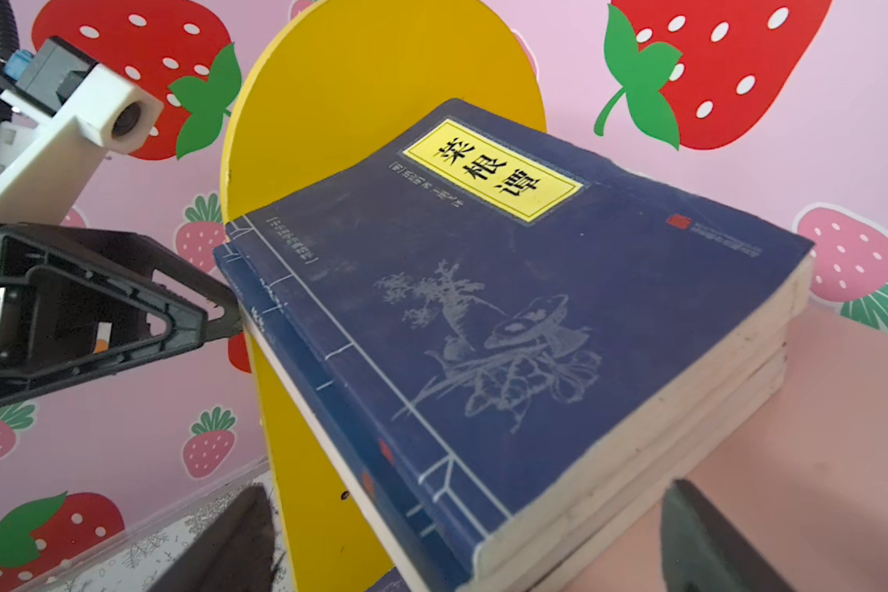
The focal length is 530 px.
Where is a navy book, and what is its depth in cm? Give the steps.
Location: (498, 285)
Opposite edges: (323, 424), (676, 189)
Size in the image = √((676 − 323)² + (424 − 189)²) = 424 px
Physical size ≈ 13.7 cm
Depth = focal length × physical size / size in the image = 530 × 13.7 / 424 = 17.1 cm
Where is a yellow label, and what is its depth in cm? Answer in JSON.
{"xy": [461, 155], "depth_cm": 23.5}
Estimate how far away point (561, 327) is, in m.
0.14
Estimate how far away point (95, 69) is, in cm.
24.1
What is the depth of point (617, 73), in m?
0.49
